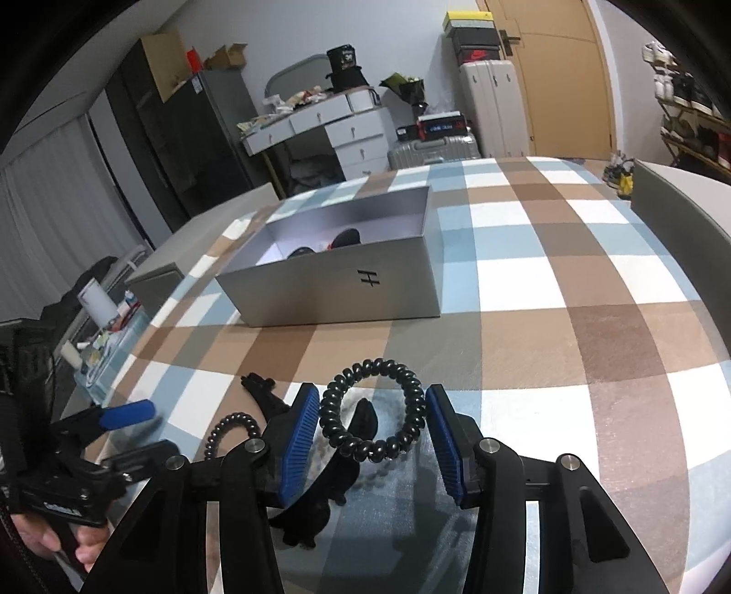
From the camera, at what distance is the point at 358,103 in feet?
4.240

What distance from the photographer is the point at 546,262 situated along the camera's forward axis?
0.200 metres

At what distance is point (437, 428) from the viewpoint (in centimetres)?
9.0

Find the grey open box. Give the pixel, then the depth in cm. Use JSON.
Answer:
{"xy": [338, 292], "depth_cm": 19.9}

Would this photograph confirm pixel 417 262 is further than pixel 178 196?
No

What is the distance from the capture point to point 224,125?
4.685ft

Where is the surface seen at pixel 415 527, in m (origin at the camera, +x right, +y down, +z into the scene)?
(0.019, 0.096, 0.102)

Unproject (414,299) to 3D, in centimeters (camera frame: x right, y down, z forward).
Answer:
(2.7, -1.2, 18.8)

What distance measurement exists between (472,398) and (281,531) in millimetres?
129

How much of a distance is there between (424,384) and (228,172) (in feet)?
7.187

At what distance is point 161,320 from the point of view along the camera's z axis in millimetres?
361

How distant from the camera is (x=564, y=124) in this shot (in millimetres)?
1331

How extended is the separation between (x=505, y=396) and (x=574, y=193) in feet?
1.025

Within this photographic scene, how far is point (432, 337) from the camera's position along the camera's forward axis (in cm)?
18.3

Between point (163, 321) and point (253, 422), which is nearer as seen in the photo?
point (253, 422)

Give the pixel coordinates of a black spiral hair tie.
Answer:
[375, 365]

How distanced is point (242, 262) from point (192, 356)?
0.119 m

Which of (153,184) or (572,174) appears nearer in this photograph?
(572,174)

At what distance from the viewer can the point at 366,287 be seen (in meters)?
0.190
